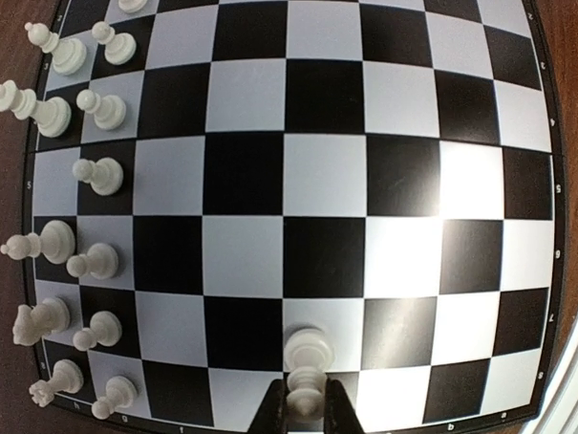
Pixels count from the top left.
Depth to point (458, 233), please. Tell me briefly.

Close to 11.8 cm.

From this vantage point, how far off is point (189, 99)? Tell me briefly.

I'd say 12.3 cm.

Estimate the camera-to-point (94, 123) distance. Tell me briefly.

That's 12.5 cm.

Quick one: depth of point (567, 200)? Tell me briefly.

The depth is 11.6 cm.

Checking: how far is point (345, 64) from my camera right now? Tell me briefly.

It's roughly 12.0 cm from the lens.

